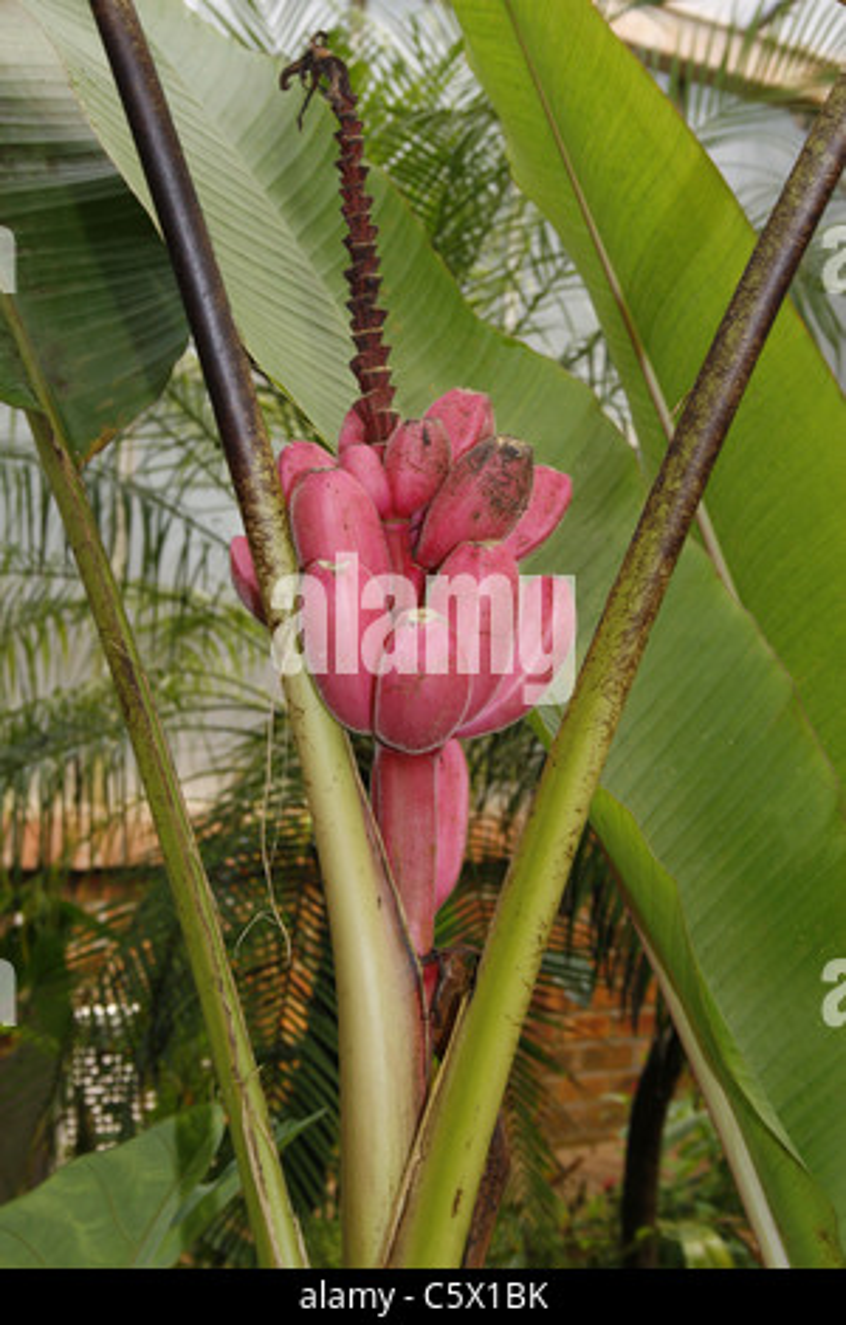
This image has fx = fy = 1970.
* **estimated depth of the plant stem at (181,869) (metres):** 0.64
